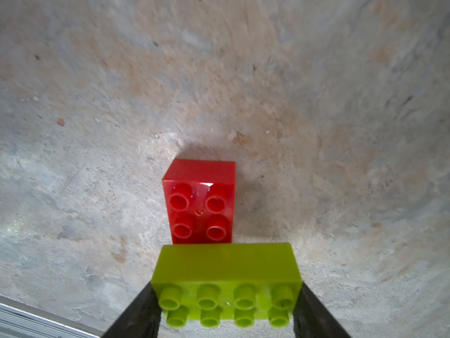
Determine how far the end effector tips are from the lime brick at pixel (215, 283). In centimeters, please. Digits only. 2.1
